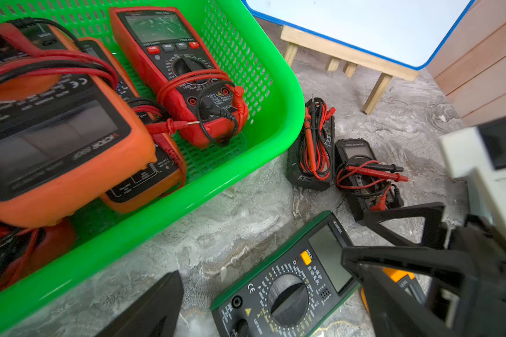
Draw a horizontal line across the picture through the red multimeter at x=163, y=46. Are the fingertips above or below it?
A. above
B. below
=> B
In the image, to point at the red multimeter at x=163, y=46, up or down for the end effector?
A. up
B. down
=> A
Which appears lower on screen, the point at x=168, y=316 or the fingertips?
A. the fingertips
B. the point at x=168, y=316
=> B
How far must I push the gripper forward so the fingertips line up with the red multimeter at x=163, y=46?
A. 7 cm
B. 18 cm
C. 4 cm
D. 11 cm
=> B
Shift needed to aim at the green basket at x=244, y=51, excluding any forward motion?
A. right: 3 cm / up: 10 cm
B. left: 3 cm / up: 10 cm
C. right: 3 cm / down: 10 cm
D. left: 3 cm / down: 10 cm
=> B
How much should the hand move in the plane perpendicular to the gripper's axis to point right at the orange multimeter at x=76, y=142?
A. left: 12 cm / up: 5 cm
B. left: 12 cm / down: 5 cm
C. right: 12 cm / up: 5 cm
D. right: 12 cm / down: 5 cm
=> A
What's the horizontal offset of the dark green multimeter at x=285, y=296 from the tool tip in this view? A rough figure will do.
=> Right: 1 cm
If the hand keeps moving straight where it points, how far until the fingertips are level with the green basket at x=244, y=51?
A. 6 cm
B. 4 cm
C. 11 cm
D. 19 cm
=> D
